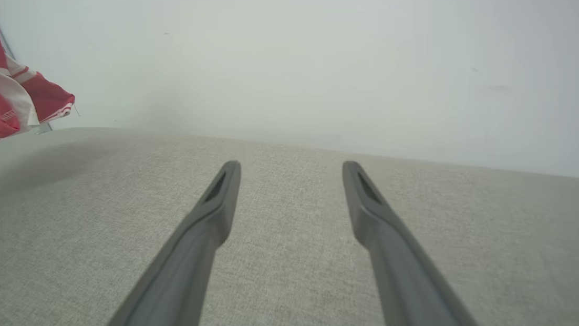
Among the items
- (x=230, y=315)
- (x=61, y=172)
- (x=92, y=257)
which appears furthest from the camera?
(x=61, y=172)

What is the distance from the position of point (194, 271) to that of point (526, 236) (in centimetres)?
29.6

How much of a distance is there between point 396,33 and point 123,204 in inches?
18.38

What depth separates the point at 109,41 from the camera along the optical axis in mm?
586

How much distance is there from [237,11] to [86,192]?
39.0 centimetres

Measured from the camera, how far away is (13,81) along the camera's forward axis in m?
0.27

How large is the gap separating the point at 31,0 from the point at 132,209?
2.412 ft

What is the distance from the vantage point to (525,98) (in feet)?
1.33

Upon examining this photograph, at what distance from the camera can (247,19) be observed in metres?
0.47

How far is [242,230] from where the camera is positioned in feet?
0.81

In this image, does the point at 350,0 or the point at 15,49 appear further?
the point at 15,49

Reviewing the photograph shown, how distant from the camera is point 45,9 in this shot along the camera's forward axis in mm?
593

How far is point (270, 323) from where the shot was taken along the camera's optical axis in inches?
6.97

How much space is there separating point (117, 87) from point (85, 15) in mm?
173

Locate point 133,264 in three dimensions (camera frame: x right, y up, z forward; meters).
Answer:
(-0.134, -0.087, 0.220)

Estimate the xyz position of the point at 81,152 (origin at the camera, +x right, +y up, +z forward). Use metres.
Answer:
(-0.339, 0.017, 0.408)

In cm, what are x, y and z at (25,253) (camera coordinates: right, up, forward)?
(-25.1, -8.6, 23.3)

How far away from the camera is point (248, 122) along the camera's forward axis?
58.5 cm

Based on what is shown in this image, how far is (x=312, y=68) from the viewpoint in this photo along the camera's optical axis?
48.4 cm

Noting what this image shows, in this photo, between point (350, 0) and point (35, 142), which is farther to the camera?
point (35, 142)

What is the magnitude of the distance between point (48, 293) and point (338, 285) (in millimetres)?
233

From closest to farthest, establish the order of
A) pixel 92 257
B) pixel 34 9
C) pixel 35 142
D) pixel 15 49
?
pixel 92 257 < pixel 35 142 < pixel 34 9 < pixel 15 49

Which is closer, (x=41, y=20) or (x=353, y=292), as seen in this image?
(x=353, y=292)
